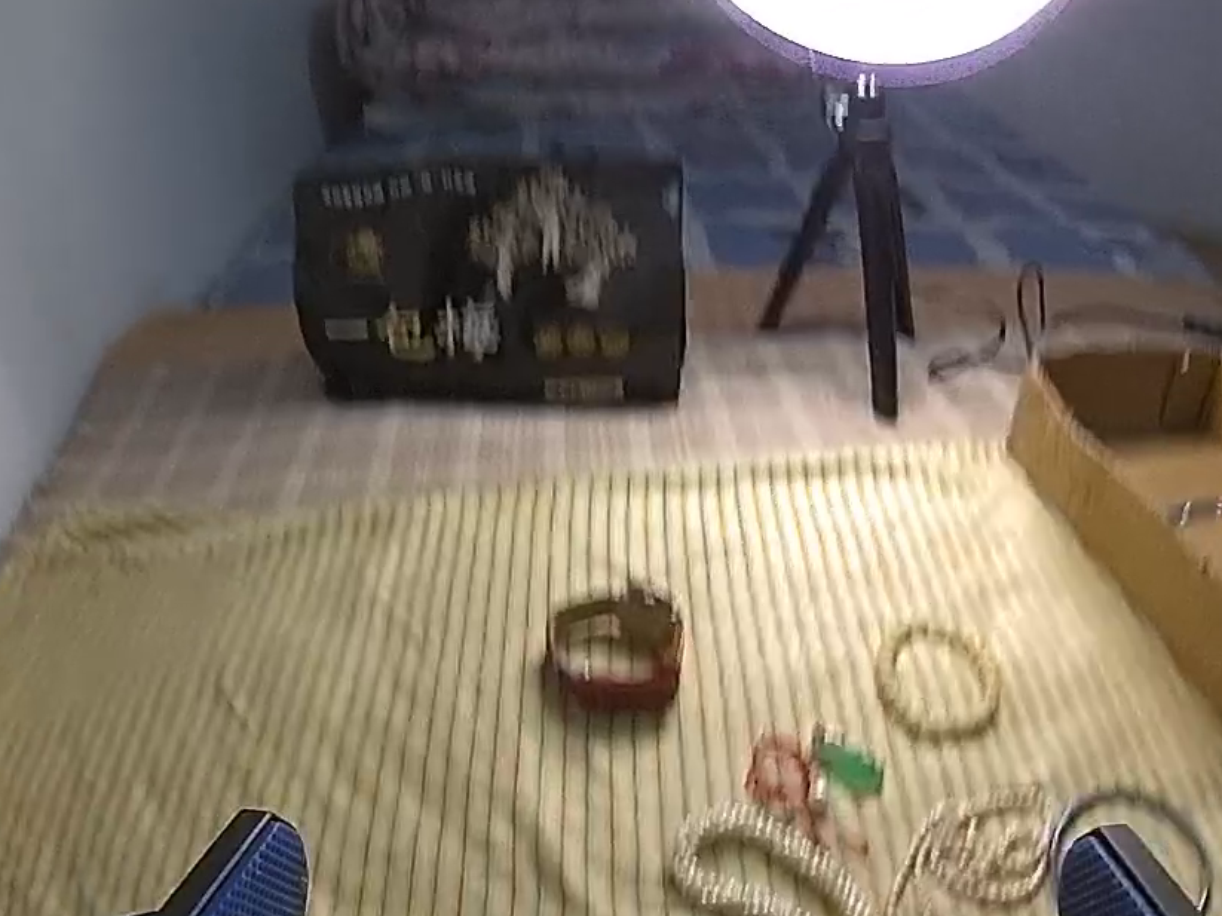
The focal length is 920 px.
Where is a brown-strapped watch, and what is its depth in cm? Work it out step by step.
Position in the image: (640, 616)
Endpoints: (547, 645), (682, 649)
Size in pixels = √((682 − 547)² + (649 − 645)²) = 135 px
Physical size ≈ 5.8 cm
Depth = focal length × physical size / size in pixels = 920 × 5.8 / 135 = 39.5 cm
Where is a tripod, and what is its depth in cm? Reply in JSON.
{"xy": [863, 120], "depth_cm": 48.4}
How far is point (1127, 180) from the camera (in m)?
1.762
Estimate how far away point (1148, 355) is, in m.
0.494
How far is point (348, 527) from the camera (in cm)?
44.9
